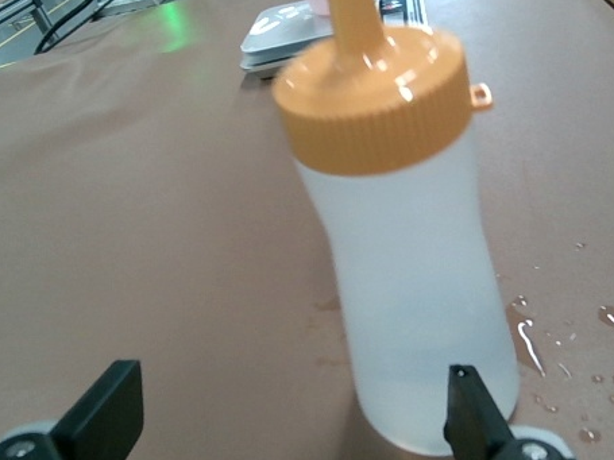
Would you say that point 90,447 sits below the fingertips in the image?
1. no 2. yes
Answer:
2
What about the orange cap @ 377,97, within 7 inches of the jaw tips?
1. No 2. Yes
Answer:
2
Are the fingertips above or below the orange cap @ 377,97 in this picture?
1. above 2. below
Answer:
2
